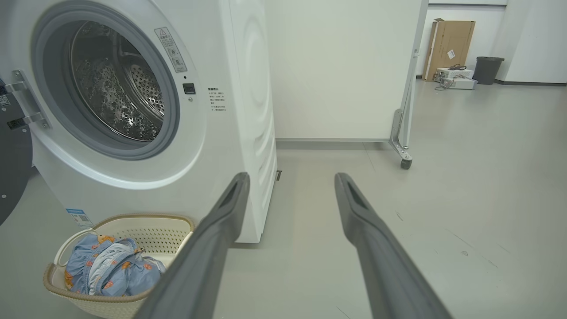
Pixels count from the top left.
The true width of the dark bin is eight inches.
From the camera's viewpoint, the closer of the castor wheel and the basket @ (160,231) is the basket.
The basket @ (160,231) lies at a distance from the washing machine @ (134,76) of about twenty inches.
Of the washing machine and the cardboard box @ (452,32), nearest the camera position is the washing machine.
